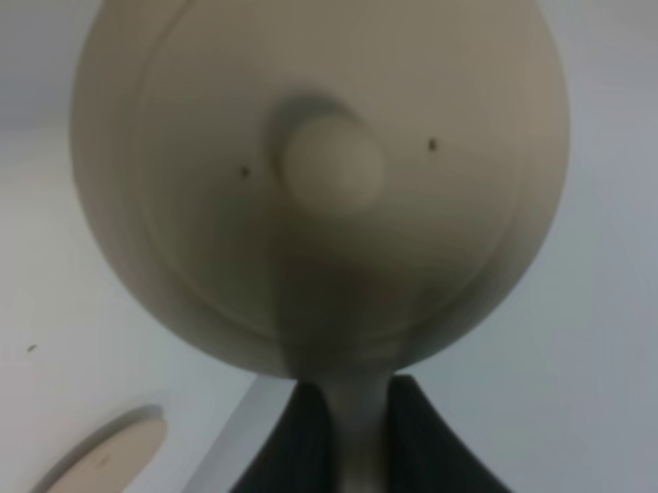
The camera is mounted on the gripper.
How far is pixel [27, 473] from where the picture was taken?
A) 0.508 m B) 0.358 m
B
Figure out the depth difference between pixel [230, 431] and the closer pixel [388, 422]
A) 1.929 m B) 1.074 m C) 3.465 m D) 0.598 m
D
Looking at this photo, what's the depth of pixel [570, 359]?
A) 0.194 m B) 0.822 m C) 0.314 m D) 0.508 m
D
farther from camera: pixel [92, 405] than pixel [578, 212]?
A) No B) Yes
A
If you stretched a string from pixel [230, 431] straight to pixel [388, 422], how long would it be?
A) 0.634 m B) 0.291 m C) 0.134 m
A
